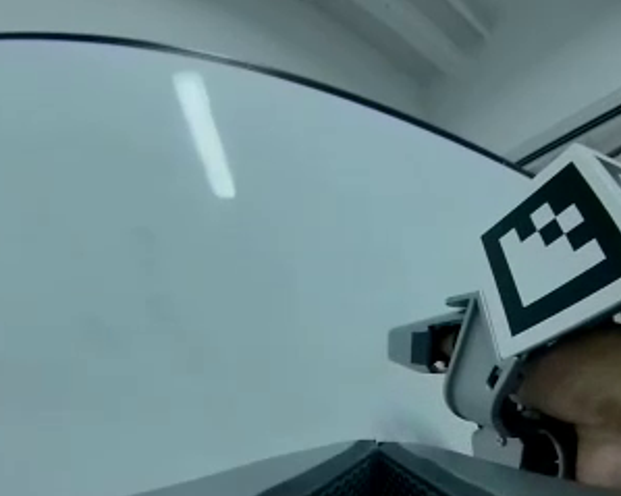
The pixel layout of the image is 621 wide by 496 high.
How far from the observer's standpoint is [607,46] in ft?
3.29

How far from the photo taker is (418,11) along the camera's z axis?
175.0 cm

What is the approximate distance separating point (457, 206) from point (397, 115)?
178 millimetres

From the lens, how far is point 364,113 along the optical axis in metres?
0.45

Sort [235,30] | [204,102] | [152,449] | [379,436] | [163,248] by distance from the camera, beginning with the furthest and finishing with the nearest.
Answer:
1. [235,30]
2. [204,102]
3. [163,248]
4. [379,436]
5. [152,449]

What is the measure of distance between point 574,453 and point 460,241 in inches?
13.18

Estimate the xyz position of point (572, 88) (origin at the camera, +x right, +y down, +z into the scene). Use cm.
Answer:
(123.3, -84.7, 115.2)

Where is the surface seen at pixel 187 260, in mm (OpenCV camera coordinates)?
(-114, 10, 290)

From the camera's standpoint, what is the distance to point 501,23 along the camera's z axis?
165.8 cm

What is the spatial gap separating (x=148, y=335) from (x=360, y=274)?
0.21m

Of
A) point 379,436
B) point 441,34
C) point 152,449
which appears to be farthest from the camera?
point 441,34

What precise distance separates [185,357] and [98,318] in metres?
0.08

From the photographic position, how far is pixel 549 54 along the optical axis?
1.30 meters

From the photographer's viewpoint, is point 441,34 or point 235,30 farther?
point 441,34

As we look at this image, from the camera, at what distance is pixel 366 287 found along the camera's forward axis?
32.2 cm

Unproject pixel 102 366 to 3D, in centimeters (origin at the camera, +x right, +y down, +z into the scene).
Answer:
(-17.3, 9.1, 23.0)

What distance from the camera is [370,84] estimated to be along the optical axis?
1815mm

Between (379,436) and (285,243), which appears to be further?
(285,243)

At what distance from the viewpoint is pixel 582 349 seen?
81 millimetres

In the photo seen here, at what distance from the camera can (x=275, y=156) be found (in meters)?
0.37

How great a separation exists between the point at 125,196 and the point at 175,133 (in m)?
0.10

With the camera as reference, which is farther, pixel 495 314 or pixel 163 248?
pixel 163 248

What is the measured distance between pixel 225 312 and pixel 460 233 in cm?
31.3
